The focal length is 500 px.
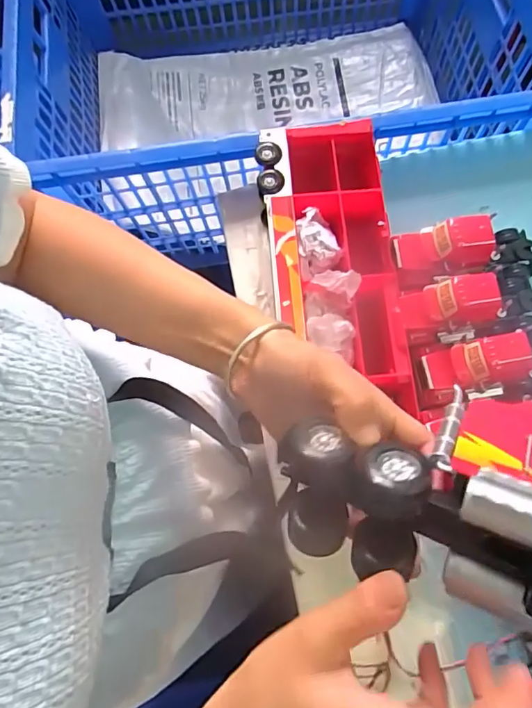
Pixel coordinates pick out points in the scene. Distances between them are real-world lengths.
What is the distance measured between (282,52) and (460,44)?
0.424m

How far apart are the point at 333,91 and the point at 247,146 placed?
2.047 ft

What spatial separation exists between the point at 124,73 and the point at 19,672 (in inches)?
48.14

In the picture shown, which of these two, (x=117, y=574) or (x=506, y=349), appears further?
(x=506, y=349)

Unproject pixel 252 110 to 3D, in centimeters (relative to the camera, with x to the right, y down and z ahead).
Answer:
(-3.3, -61.4, 118.6)

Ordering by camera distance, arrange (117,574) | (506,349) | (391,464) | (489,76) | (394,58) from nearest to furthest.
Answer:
(391,464)
(117,574)
(506,349)
(489,76)
(394,58)

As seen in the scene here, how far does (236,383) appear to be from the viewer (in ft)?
1.064

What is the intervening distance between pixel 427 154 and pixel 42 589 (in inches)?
29.03

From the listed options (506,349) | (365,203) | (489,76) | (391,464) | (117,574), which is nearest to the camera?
(391,464)

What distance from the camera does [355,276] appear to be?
0.576m

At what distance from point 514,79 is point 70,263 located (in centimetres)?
84.3

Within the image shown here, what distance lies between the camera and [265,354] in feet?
0.974

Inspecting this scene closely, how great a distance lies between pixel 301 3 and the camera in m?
1.130

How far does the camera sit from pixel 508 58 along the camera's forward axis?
2.615 feet

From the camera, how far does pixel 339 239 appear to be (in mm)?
646

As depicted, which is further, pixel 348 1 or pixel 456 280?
pixel 348 1

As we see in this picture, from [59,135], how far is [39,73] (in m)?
0.120

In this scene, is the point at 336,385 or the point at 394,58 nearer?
the point at 336,385

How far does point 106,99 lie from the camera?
1128mm

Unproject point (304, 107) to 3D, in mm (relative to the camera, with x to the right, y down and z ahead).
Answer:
(97, -619, 1173)

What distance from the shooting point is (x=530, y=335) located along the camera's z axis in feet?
2.068

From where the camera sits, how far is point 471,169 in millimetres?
713

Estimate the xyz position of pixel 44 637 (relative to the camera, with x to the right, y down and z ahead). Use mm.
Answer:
(-88, 112, 217)
